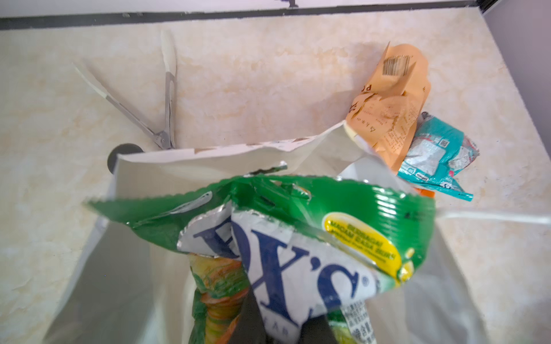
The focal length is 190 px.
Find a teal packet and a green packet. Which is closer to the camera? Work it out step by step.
Teal packet: at (442, 151), depth ≈ 35.7 cm
Green packet: at (328, 240), depth ≈ 6.7 cm
Depths: 6.7 < 35.7
Closer: green packet
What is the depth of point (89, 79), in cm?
33.5
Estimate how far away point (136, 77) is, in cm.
37.1
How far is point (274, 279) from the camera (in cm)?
6.2
